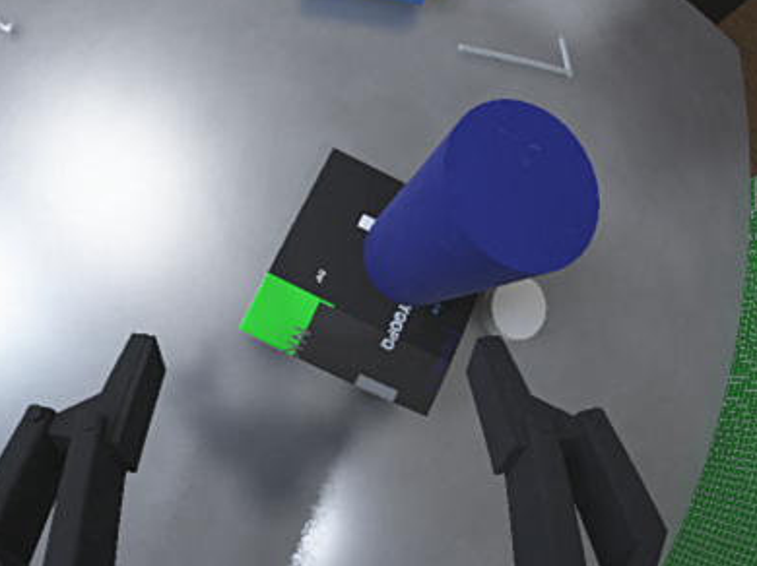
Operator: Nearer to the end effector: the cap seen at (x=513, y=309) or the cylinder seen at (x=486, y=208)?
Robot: cylinder
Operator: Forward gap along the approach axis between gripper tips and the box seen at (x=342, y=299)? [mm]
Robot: 40
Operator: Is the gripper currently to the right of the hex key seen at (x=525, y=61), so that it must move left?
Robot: No
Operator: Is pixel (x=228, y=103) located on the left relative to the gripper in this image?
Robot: Yes
